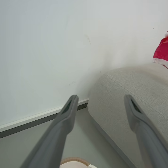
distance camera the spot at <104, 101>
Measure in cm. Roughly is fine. 47 centimetres
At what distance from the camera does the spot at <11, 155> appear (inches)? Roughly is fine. 18 inches
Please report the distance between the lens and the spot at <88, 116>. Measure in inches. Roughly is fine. 28 inches
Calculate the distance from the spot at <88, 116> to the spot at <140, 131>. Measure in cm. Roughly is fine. 66 centimetres
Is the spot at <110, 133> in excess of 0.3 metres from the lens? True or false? true
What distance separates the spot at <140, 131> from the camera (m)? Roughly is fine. 0.07 metres
